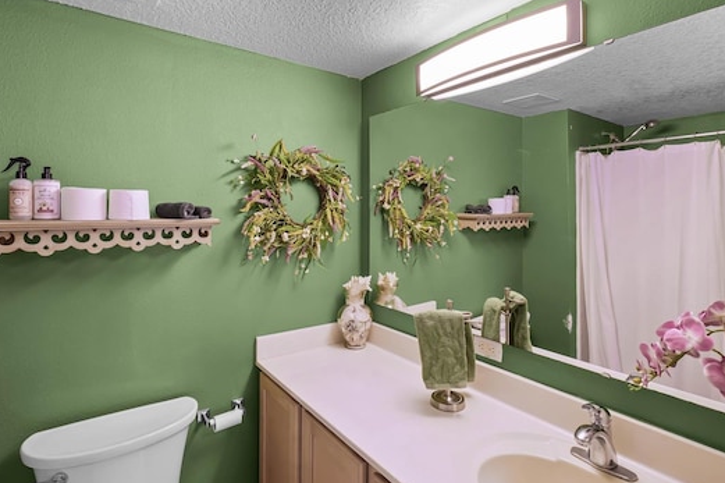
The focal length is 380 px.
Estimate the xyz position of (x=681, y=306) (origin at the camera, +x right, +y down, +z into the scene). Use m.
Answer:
(0.85, 0.17, 1.05)

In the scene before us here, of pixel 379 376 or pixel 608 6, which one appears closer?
pixel 608 6

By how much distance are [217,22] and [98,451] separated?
1548 millimetres

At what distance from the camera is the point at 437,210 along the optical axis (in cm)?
177

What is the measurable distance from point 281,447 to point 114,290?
0.90m

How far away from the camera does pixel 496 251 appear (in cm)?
149

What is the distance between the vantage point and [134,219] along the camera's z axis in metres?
1.30

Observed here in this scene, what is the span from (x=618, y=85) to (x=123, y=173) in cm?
171

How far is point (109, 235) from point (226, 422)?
87 centimetres

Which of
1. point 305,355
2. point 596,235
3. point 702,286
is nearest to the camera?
point 702,286

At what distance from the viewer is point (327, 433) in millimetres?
1255

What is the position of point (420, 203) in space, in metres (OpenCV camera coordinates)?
(0.28, -0.19, 1.85)

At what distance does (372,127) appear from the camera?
6.45 ft

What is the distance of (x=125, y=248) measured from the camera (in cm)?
142

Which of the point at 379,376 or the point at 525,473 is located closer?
the point at 525,473

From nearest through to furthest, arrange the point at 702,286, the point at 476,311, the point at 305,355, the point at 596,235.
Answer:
the point at 702,286, the point at 596,235, the point at 476,311, the point at 305,355

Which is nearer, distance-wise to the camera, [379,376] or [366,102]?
[379,376]

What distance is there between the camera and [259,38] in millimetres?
1547

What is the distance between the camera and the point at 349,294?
1950mm

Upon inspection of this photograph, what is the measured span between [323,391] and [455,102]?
1302 millimetres

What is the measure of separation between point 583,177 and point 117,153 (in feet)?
5.42

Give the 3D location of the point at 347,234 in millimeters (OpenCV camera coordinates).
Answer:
(-84, -39, 1972)

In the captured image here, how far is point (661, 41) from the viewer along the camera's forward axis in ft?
3.41
